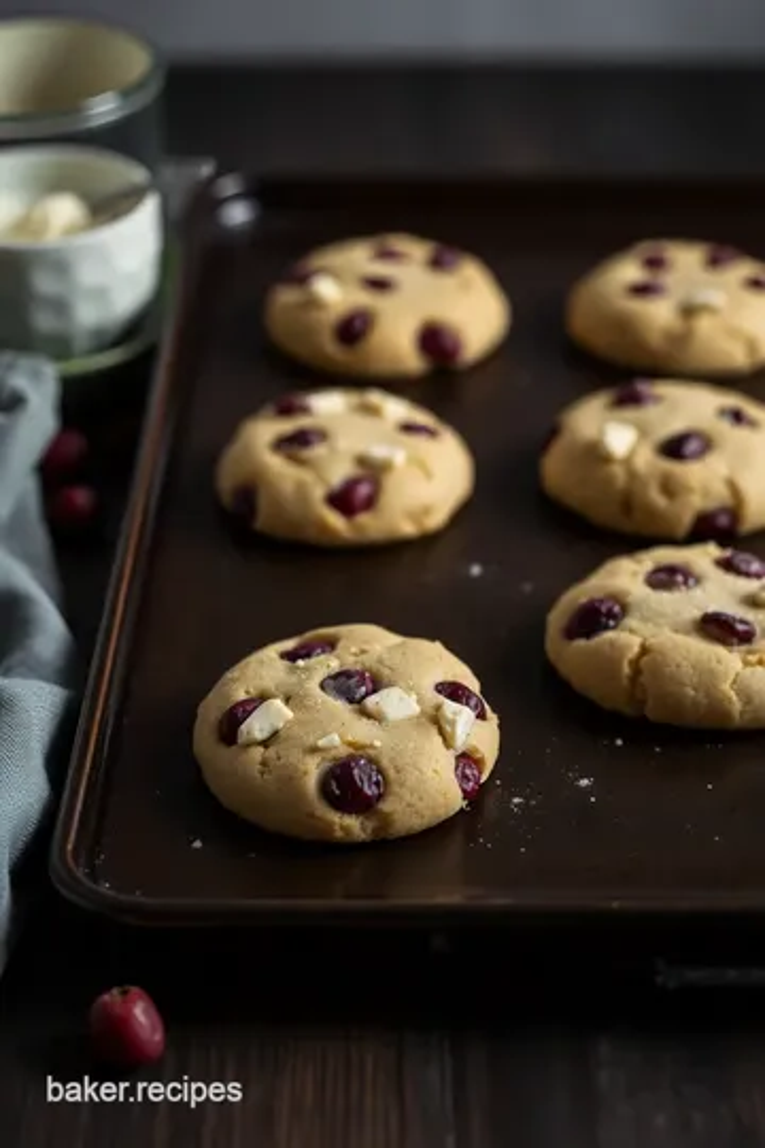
**Which is the more distant of the surface at [219, 466] and the baked cookie seen at [347, 736]?
[A] the baked cookie seen at [347, 736]
[B] the surface at [219, 466]**
B

**Which is the more distant of the fresh cranberry seen at [126, 1027] and the surface at [647, 592]?
[A] the fresh cranberry seen at [126, 1027]
[B] the surface at [647, 592]**
B

**Which is the more distant of the surface at [466, 881] and the surface at [139, 553]?
[A] the surface at [466, 881]
[B] the surface at [139, 553]**
B

